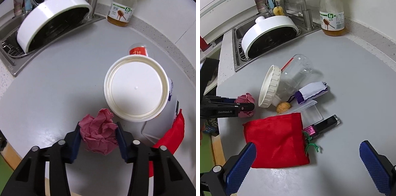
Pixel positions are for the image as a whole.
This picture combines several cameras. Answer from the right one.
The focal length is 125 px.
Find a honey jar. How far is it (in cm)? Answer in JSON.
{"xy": [331, 14], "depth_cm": 31.3}
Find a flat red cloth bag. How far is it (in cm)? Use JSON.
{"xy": [276, 140], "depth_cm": 20.3}
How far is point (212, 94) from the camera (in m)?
1.141
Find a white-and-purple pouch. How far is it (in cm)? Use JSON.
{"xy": [310, 93], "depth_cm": 23.6}
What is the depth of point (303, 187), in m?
0.189
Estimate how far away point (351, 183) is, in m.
0.179
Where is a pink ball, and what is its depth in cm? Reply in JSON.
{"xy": [245, 98], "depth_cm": 27.0}
